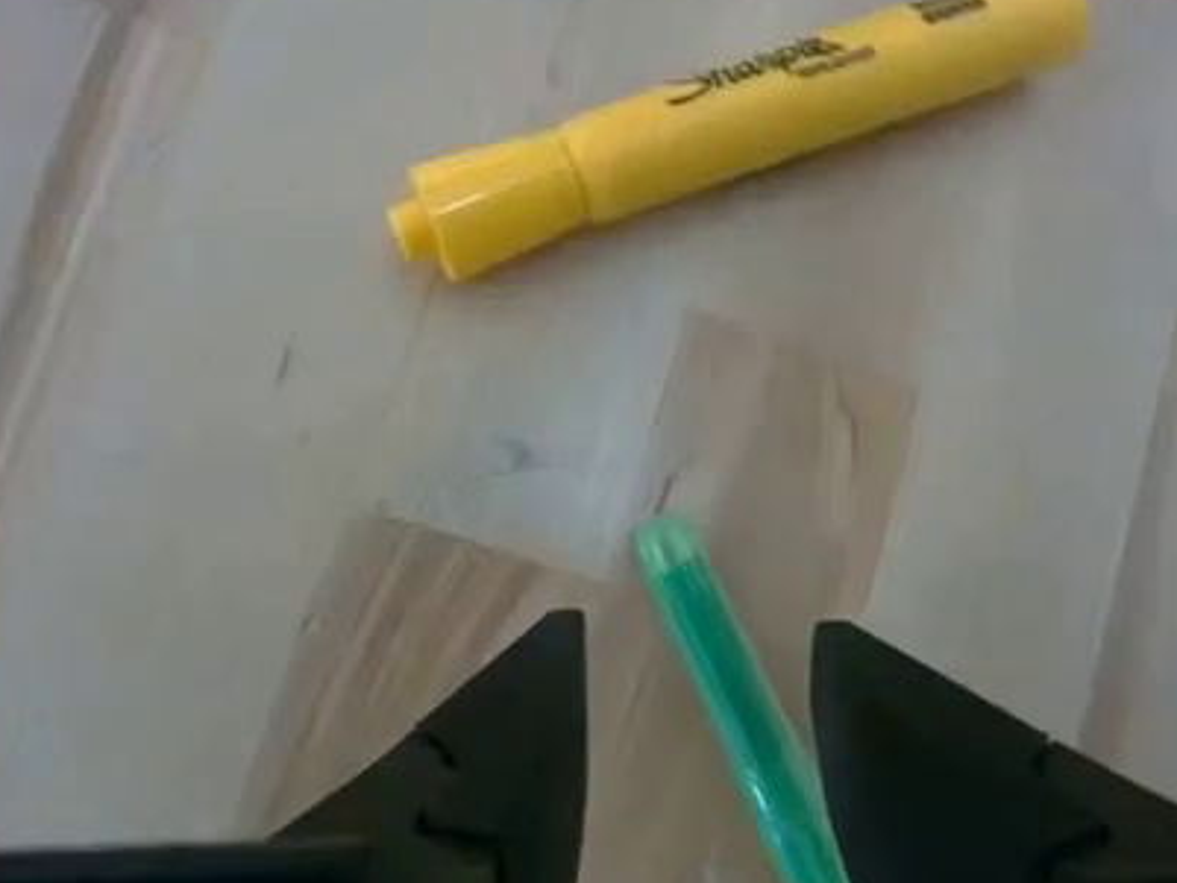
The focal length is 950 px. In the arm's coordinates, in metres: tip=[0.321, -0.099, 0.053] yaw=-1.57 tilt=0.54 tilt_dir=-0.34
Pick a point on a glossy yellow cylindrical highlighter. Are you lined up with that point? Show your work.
Glossy yellow cylindrical highlighter: pixel (741, 110)
Going straight down, the gripper lands at: (643, 654)
Offset right in the picture ≈ 0.011 m
Offset up in the picture ≈ 0.079 m
Picture right, in the arm's axes = (cos(yaw), sin(yaw)) = (cos(-1.57), sin(-1.57)) = (0.001, -1.000)
Picture up, in the arm's axes = (-sin(yaw), cos(yaw)) = (1.000, 0.001)
Move = offset right × picture right + offset up × picture up = 0.011 × (0.001, -1.000) + 0.079 × (1.000, 0.001) = (0.079, -0.011) m
New position = tip + move = (0.321, -0.099) + (0.079, -0.011) = (0.400, -0.110) m
Distance to move = √(0.079² + (-0.011)²) = 0.080 m
Lined up (within 0.02 m)? 0.080 ≥ 0.02, so no
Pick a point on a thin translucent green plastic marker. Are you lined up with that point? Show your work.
Thin translucent green plastic marker: pixel (749, 749)
Going straight down, the gripper lands at: (643, 654)
Offset right in the picture ≈ 0.015 m
Offset up in the picture ≈ -0.015 m
Picture right, in the arm's axes = (cos(yaw), sin(yaw)) = (cos(-1.57), sin(-1.57)) = (0.001, -1.000)
Picture up, in the arm's axes = (-sin(yaw), cos(yaw)) = (1.000, 0.001)
Move = offset right × picture right + offset up × picture up = 0.015 × (0.001, -1.000) + (-0.015) × (1.000, 0.001) = (-0.015, -0.015) m
New position = tip + move = (0.321, -0.099) + (-0.015, -0.015) = (0.306, -0.114) m
Distance to move = √((-0.015)² + (-0.015)²) = 0.021 m
Lined up (within 0.02 m)? 0.021 ≥ 0.02, so no
